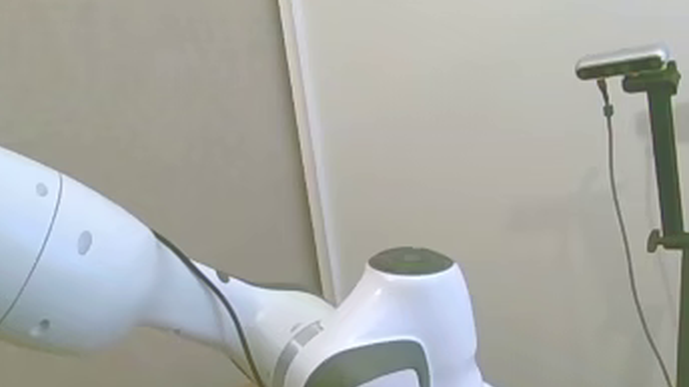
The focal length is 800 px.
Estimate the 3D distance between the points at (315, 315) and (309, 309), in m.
0.015
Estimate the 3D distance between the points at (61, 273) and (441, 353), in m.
0.302
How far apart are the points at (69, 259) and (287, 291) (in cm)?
26.4
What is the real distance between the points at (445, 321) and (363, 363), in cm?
8.1
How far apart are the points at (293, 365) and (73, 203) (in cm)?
21.3
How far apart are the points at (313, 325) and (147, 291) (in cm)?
16.0
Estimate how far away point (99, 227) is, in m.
0.469
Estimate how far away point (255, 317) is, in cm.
67.2
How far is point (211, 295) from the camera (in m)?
0.640
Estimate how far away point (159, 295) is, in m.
0.595
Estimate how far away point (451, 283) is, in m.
0.628
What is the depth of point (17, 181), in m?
0.449
